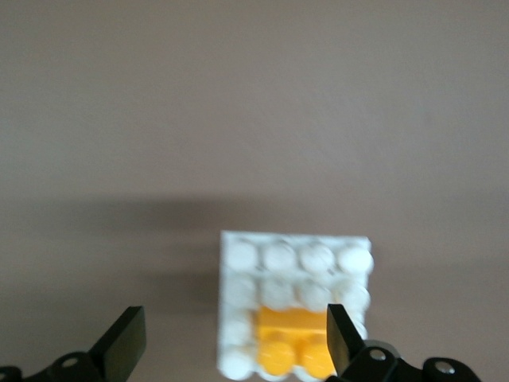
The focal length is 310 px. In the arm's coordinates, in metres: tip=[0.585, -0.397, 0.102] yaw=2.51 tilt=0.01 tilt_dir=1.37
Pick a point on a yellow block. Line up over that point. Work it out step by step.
Yellow block: at (295, 344)
Going straight down, the gripper lands at: (244, 253)
Offset right in the picture: about 0.039 m
Offset up in the picture: about -0.060 m
Picture right, in the arm's axes = (cos(yaw), sin(yaw)) = (cos(2.51), sin(2.51)) = (-0.807, 0.590)
Picture up, in the arm's axes = (-sin(yaw), cos(yaw)) = (-0.590, -0.807)
Move = offset right * picture right + offset up * picture up = 0.039 * (-0.807, 0.590) + (-0.060) * (-0.590, -0.807) = (0.004, 0.071) m
Goal = tip + move = (0.585, -0.397) + (0.004, 0.071) = (0.589, -0.326) m
Length of the move = sqrt(0.004^2 + 0.071^2) = 0.071 m
Lined up before the move (within 0.02 m)? 0.071 >= 0.02, so no
